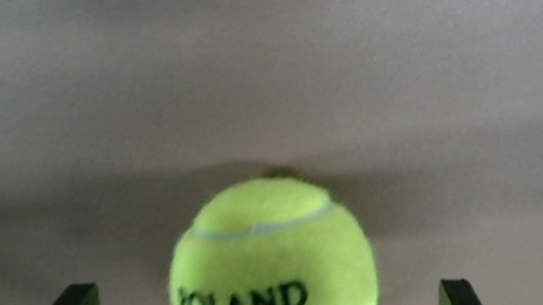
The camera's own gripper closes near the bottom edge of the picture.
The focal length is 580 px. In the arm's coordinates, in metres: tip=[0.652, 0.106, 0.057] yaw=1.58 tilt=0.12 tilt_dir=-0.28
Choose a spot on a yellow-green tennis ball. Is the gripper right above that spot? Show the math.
Yellow-green tennis ball: pixel (272, 277)
Going straight down, the gripper lands at: (270, 292)
Error right in the picture ≈ 0.001 m
Error up in the picture ≈ 0.005 m
Picture right, in the arm's axes = (cos(yaw), sin(yaw)) = (cos(1.58), sin(1.58)) = (-0.009, 1.000)
Picture up, in the arm's axes = (-sin(yaw), cos(yaw)) = (-1.000, -0.009)
Move = error right × picture right + error up × picture up = 0.001 × (-0.009, 1.000) + 0.005 × (-1.000, -0.009) = (-0.005, 0.001) m
Goal = tip + move = (0.652, 0.106) + (-0.005, 0.001) = (0.647, 0.107) m
Distance to move = √((-0.005)² + 0.001²) = 0.005 m
Lined up (within 0.02 m)? 0.005 < 0.02, so yes
